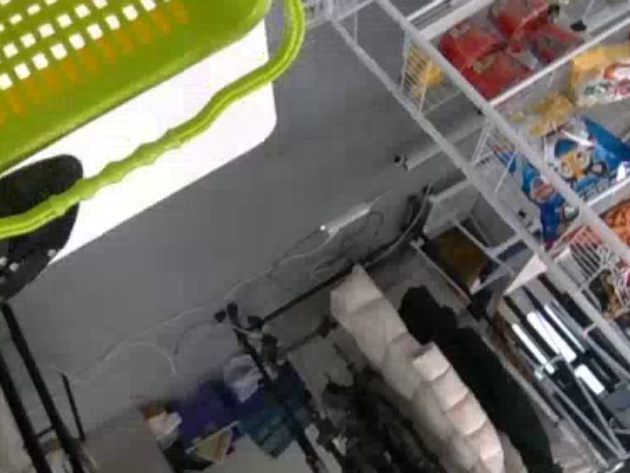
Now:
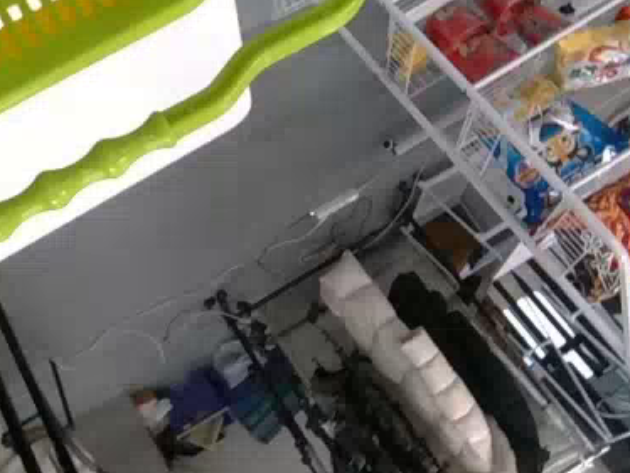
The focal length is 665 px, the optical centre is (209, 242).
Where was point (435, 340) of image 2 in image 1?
[446, 356]
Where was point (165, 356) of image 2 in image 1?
[176, 369]
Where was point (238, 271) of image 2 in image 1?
[251, 284]
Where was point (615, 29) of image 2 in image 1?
[629, 47]
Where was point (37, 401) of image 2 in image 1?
[51, 414]
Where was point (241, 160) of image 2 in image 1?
[254, 175]
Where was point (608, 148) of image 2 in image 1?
[623, 165]
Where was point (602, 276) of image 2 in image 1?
[618, 292]
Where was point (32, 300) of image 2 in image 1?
[46, 313]
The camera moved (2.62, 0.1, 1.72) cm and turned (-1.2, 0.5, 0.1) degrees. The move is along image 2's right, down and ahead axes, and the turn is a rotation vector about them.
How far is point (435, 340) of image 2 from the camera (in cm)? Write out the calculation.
Same point in image 1: (446, 356)
Lens distortion: small
With the camera's turn undone = (446, 356) rotated by (1.2, -0.5, -0.1) degrees = (439, 341)
Parallax in x = 439 - 435 = 4 px, too small to triangulate
Depth by eye ≈ 319.5 cm
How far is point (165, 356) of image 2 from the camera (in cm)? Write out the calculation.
Same point in image 1: (176, 369)
Lens distortion: small
With the camera's turn undone = (176, 369) rotated by (1.2, -0.5, -0.1) degrees = (171, 355)
Parallax in x = 171 - 165 = 6 px, too small to triangulate
Depth by eye ≈ 368.8 cm
